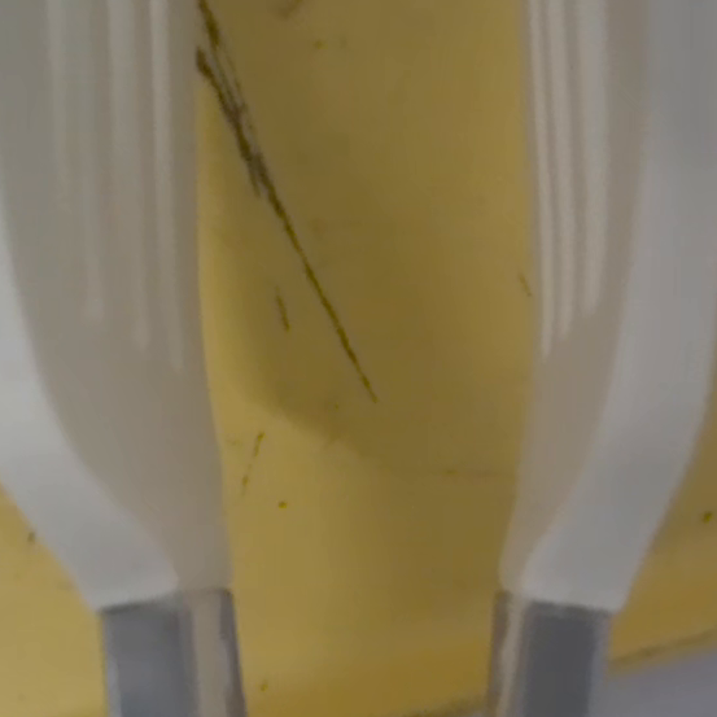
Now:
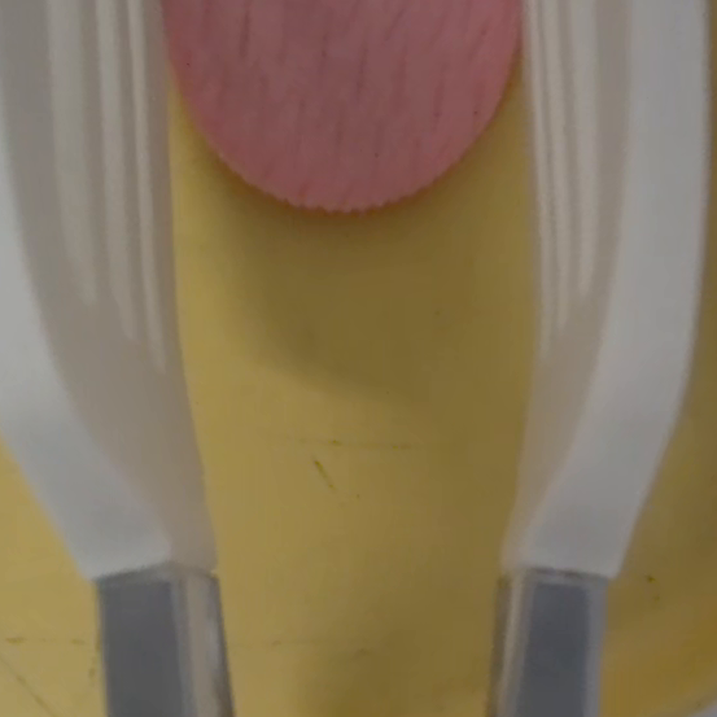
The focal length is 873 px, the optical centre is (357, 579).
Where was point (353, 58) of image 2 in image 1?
out of view
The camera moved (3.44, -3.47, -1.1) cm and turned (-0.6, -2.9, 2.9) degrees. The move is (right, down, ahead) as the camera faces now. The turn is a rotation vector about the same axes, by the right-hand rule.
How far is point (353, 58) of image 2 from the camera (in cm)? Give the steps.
Match in image 1: out of view, so can't triangulate
Estimated depth ≈ 10.0 cm
